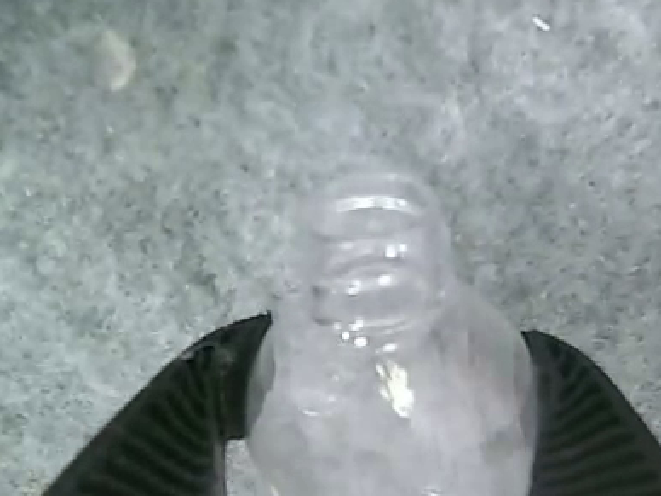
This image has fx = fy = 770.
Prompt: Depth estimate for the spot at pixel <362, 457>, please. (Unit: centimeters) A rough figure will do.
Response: 12cm.

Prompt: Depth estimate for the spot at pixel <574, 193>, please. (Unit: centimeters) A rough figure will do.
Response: 14cm.

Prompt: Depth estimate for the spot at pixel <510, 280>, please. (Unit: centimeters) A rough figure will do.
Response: 15cm.

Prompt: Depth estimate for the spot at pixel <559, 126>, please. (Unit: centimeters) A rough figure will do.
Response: 13cm.

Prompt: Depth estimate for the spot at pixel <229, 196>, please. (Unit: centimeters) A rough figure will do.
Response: 14cm.

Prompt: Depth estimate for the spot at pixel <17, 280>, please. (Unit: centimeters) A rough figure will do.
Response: 15cm.

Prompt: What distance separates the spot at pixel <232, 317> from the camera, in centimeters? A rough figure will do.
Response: About 15cm from the camera.

